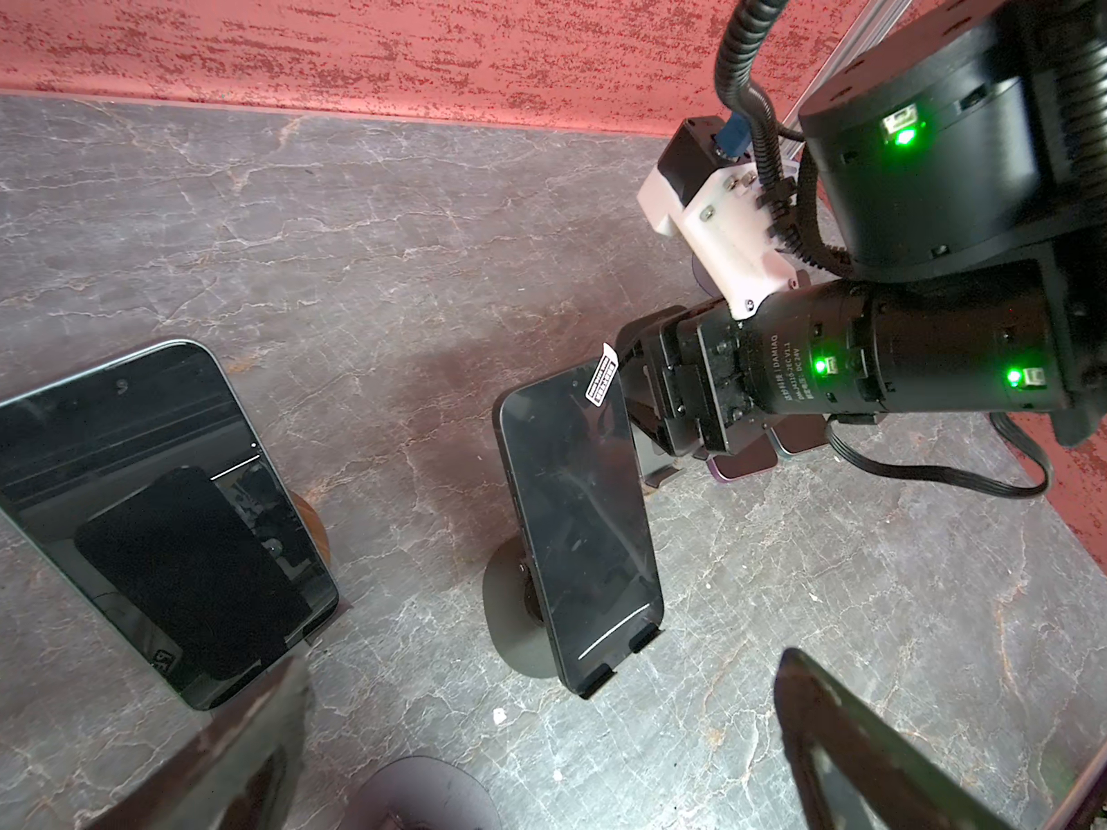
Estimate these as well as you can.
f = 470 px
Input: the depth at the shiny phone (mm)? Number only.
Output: 223
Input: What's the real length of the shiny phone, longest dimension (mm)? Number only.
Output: 144
